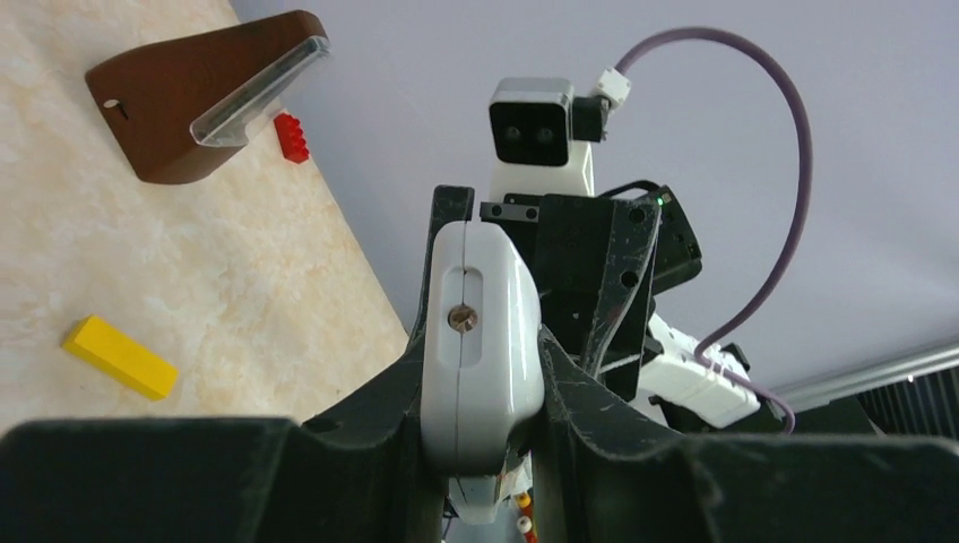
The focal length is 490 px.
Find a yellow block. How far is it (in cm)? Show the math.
Location: (97, 344)
Edge pixels: (75, 329), (172, 386)
Size in pixels = sqrt((172 - 75)^2 + (386 - 329)^2) = 113 px
Actual size: about 7.6 cm
Distance = focal length * actual size / size in pixels = 490 * 7.6 / 113 = 33.0 cm
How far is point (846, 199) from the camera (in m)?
0.728
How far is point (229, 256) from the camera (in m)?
0.503
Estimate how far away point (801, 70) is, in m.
0.684
